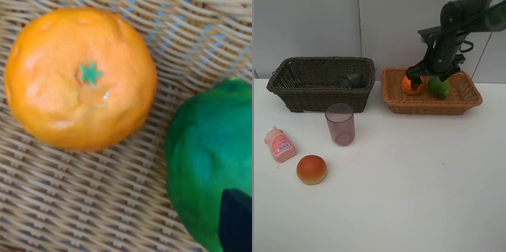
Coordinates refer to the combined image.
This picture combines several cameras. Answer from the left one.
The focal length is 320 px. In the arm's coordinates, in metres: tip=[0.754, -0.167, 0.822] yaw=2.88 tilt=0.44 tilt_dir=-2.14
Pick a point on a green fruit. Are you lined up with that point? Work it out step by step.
Green fruit: at (212, 168)
Spot straight below the gripper: (81, 182)
Offset right in the picture ≈ 0.052 m
Offset up in the picture ≈ 0.013 m
Picture right, in the arm's axes = (cos(yaw), sin(yaw)) = (cos(2.88), sin(2.88)) = (-0.966, 0.259)
Picture up, in the arm's axes = (-sin(yaw), cos(yaw)) = (-0.259, -0.966)
Move = offset right × picture right + offset up × picture up = 0.052 × (-0.966, 0.259) + 0.013 × (-0.259, -0.966) = (-0.054, 0.001) m
New position = tip + move = (0.754, -0.167) + (-0.054, 0.001) = (0.700, -0.166) m
Length of the move = √((-0.054)² + 0.001²) = 0.054 m
Lined up (within 0.02 m)? 0.054 ≥ 0.02, so no
